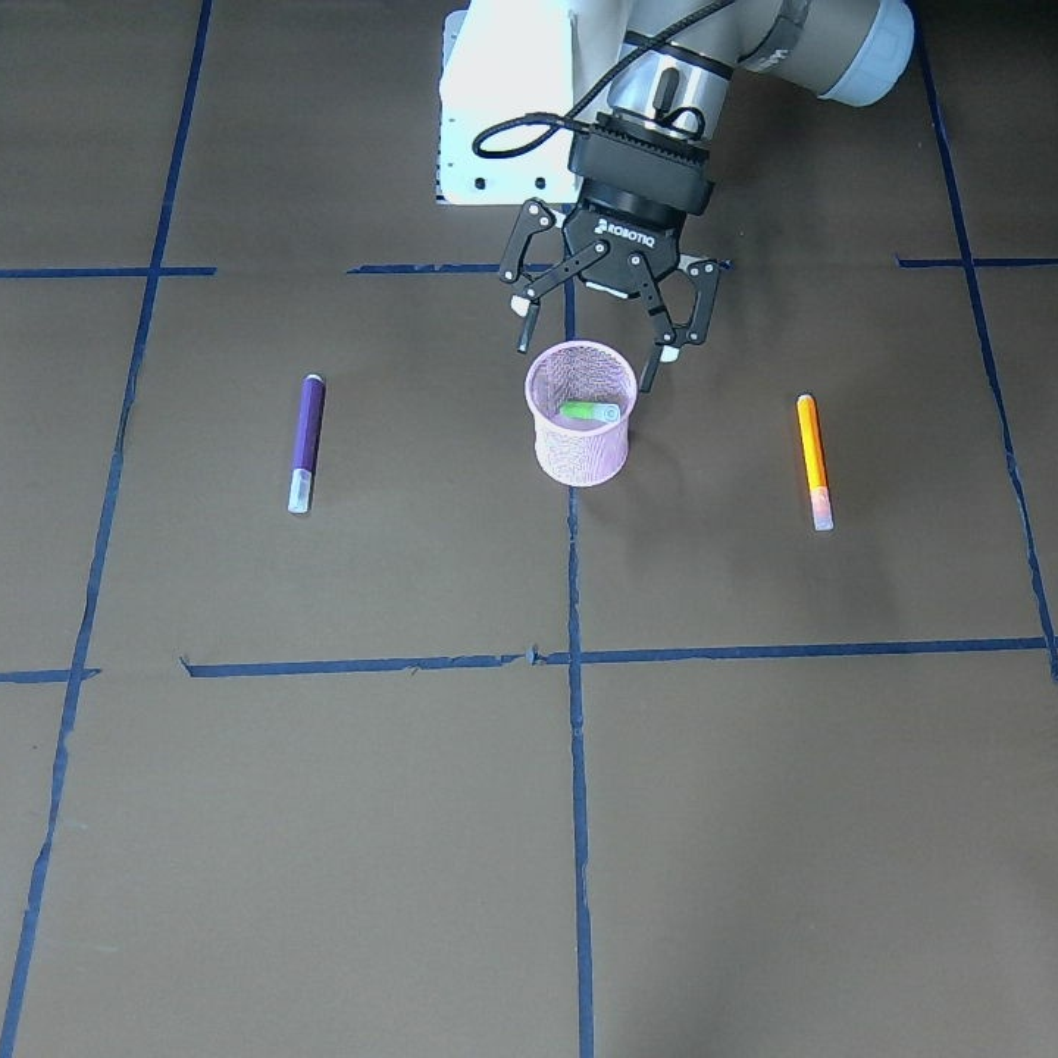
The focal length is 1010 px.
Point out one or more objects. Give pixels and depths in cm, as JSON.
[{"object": "orange highlighter pen", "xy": [817, 469], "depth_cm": 91.1}, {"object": "purple highlighter pen", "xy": [312, 396], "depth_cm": 91.8}]
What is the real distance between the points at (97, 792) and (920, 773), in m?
0.640
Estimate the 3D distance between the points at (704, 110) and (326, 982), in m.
0.655
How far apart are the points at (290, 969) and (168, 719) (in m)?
0.218
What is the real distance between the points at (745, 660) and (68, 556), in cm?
57.4
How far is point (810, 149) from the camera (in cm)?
107.2
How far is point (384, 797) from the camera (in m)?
0.783
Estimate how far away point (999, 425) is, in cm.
95.0
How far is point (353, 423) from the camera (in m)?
0.918
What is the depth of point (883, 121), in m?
1.095
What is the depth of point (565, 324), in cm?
96.7
